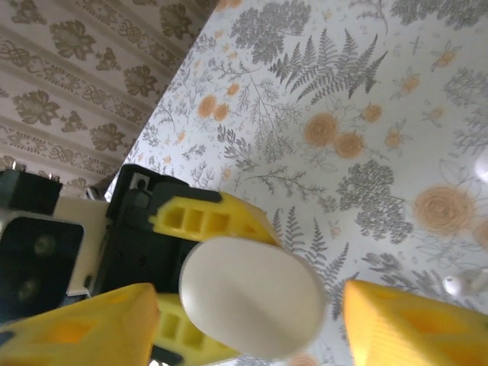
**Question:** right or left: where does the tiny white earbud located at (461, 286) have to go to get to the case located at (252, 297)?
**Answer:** Left.

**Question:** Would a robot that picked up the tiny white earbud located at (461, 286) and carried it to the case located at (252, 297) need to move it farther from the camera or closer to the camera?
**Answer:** Closer.

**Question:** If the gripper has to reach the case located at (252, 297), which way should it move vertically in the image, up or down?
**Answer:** Down.

